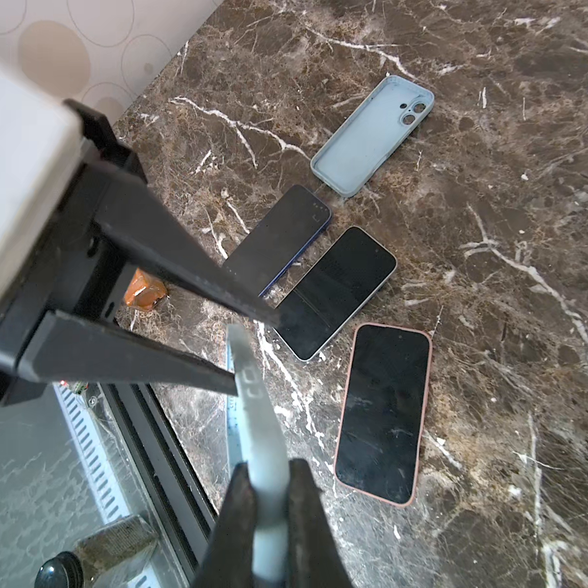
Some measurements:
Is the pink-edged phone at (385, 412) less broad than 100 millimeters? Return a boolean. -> True
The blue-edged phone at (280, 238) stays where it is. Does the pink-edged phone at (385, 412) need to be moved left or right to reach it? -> Left.
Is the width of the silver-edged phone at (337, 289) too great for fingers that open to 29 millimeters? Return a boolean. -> True
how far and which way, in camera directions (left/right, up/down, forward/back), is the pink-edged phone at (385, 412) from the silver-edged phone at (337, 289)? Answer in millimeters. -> 36 millimeters right; 110 millimeters down; 50 millimeters back.
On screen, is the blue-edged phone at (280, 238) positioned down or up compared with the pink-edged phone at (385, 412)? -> Up.
